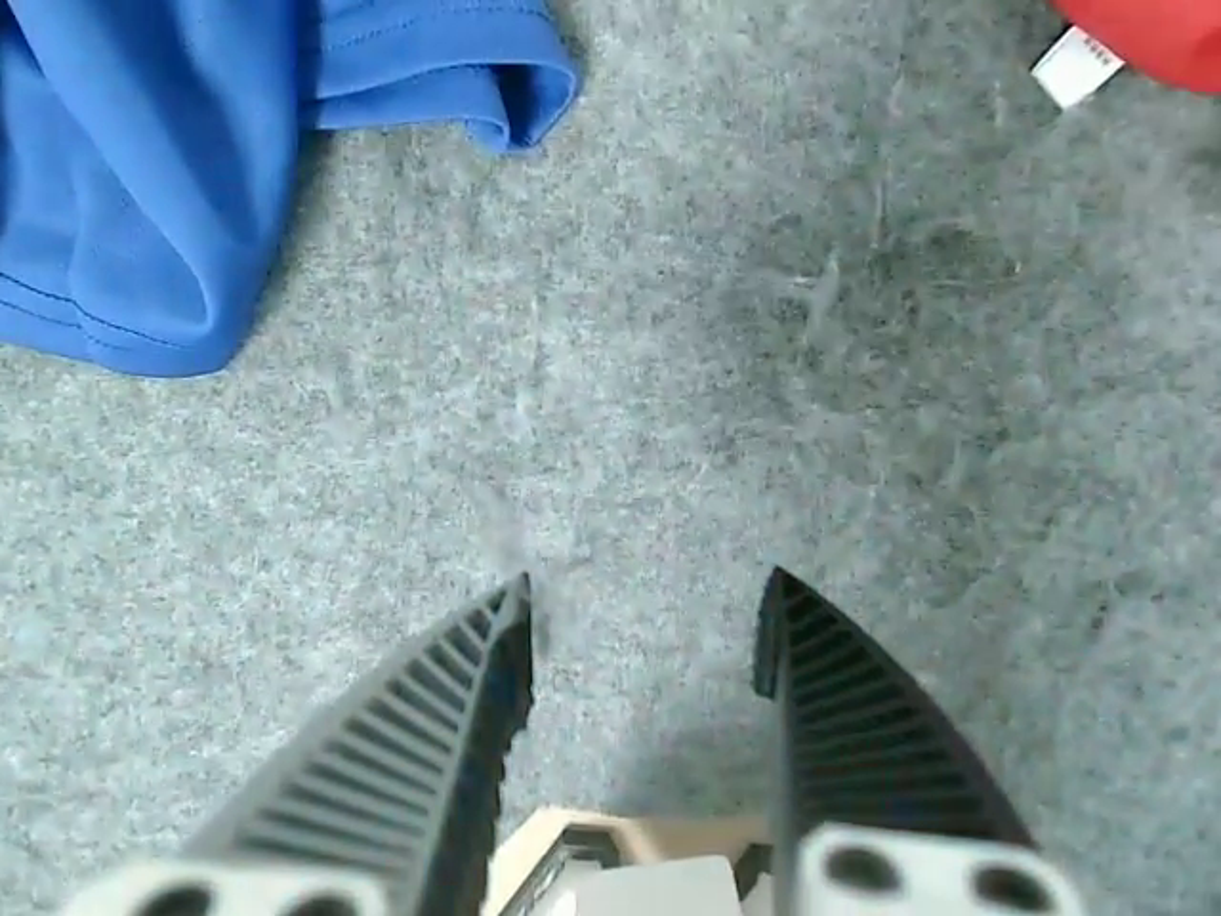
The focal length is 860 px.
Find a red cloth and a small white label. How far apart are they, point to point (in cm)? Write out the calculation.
Red cloth: at (1168, 39), depth ~ 17.3 cm
Small white label: at (1078, 65), depth ~ 20.6 cm
Difference across the image ~ 0.9 cm
Depth difference = 20.6 - 17.3 = 3.3 cm
Straight-line distance = sqrt(difference across the image**2 + depth difference**2) = sqrt(0.9**2 + 3.3**2) = 3.4 cm
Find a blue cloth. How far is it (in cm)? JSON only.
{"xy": [155, 115], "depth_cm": 17.2}
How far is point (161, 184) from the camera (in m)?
0.177
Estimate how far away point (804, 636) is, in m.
0.115
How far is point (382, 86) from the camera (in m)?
0.193
